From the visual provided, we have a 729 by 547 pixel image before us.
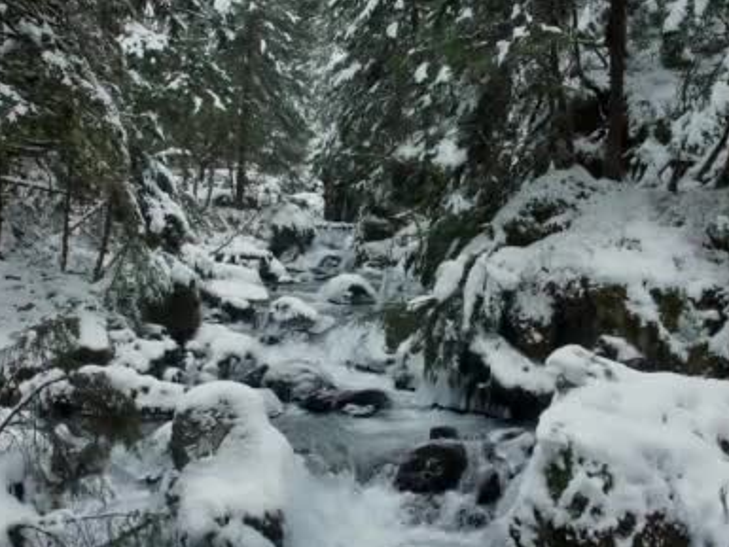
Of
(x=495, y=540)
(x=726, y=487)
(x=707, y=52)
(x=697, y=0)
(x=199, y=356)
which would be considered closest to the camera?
(x=726, y=487)

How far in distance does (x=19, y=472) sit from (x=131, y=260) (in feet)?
20.9

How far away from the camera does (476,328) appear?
11.1m

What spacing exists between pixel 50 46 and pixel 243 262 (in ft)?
45.7

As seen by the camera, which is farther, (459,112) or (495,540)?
(459,112)

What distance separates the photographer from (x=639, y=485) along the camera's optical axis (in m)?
6.30

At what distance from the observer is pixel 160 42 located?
12938 millimetres

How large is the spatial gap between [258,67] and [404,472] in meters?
23.2

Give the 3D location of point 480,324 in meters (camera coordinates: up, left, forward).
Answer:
(-0.73, -1.65, 11.12)

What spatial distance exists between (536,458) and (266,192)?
88.6 ft

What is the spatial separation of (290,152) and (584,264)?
23.5 m

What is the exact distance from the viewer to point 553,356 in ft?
26.2

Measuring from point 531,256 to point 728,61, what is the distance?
3.58 m

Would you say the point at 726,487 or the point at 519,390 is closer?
the point at 726,487

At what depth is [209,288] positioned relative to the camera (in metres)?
17.7

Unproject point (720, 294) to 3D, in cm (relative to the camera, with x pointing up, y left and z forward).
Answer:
(-27, -460, 1010)

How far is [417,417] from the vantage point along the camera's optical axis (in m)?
11.5

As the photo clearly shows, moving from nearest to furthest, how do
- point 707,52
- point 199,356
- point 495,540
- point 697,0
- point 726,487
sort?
point 726,487 → point 495,540 → point 697,0 → point 707,52 → point 199,356

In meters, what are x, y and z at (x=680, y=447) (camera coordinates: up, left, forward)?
(-1.44, -2.62, 6.49)

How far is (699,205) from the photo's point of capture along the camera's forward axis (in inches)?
440

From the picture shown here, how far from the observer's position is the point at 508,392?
10.8m

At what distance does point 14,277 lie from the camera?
1209 cm

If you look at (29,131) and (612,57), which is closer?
(29,131)
